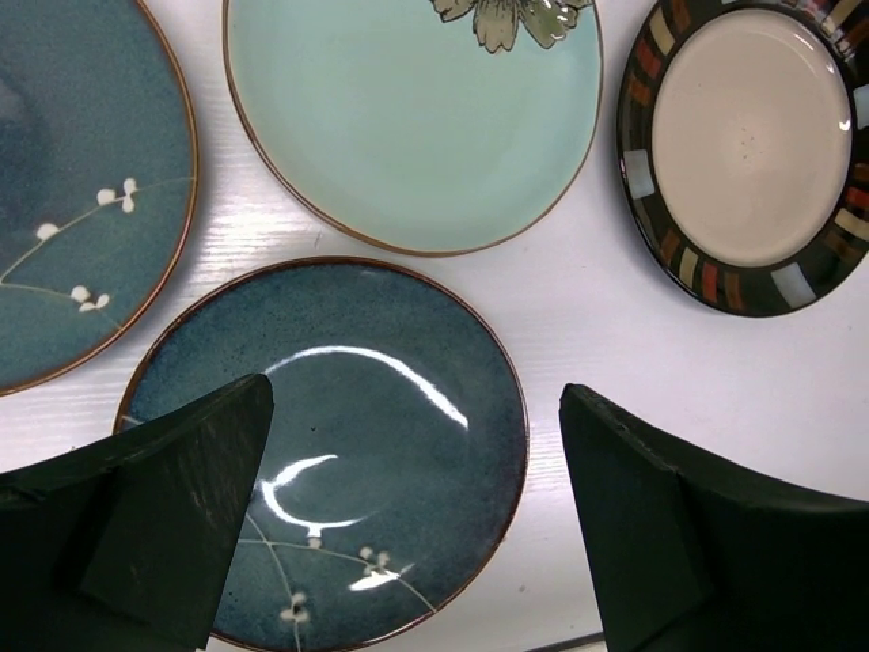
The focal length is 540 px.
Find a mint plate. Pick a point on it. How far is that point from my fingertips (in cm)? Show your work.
Where the fingertips would meet: at (412, 390), depth ≈ 14.9 cm
Mint plate: at (408, 122), depth ≈ 28.1 cm
Ahead = object depth - fingertip depth = 28.1 - 14.9 = 13.2 cm
Right of the fingertips ≈ -0.8 cm
Down from the fingertips ≈ -12.6 cm
Straight-line distance = sqrt(ahead^2 + right^2 + down^2) = sqrt(13.2^2 + (-0.8)^2 + (-12.6)^2) = 18.3 cm
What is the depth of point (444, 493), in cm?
30.7
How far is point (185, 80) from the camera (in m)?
0.26
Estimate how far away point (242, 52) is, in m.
0.25
